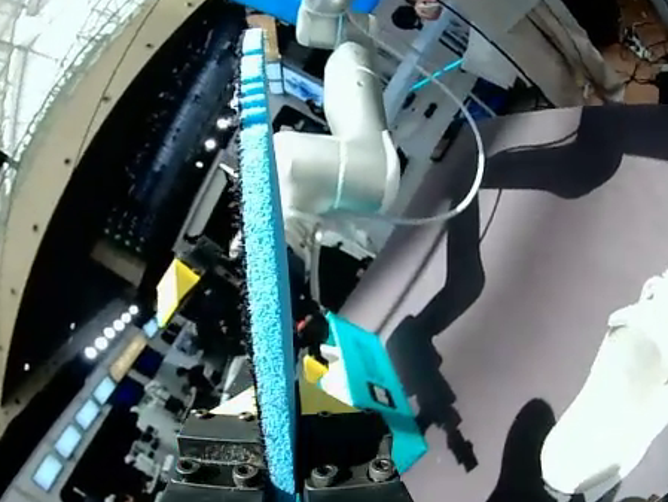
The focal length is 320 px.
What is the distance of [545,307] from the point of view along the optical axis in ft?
1.198

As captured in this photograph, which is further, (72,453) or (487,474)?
(72,453)

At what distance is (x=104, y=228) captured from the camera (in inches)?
208.59

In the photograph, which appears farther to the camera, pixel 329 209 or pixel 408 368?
pixel 408 368

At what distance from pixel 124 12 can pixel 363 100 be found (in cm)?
588.0

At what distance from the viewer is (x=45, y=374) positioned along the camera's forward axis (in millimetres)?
4128

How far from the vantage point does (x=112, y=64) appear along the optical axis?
12.058ft

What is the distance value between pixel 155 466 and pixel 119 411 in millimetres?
1346

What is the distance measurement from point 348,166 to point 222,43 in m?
6.525

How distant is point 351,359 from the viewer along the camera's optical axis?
551mm

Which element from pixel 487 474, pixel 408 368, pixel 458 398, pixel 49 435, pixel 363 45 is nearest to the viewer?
pixel 487 474

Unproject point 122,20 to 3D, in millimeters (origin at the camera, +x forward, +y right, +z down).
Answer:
(3310, -3338, -3983)

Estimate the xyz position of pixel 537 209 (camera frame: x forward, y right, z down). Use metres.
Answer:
(0.460, 0.356, -0.072)

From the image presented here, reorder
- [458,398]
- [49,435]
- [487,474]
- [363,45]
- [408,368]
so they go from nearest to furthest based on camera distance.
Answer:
[487,474], [458,398], [363,45], [408,368], [49,435]

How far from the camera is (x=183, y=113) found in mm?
5314

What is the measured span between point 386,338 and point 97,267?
22.470ft

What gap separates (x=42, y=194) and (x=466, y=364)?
21.021ft

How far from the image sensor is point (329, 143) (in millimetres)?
399

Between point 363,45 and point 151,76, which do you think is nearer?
point 363,45

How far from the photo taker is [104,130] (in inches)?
180.21

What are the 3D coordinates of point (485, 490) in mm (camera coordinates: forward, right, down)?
(273, 203, 290)

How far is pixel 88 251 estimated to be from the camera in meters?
5.154

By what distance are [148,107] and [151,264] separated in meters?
3.296
